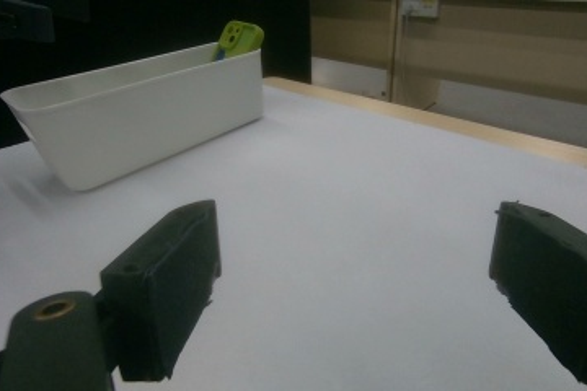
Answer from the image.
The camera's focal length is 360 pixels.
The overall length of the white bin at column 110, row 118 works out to 260 millimeters.
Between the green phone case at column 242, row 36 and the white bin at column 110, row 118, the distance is 216 millimeters.
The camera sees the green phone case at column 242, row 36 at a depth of 481 millimeters.
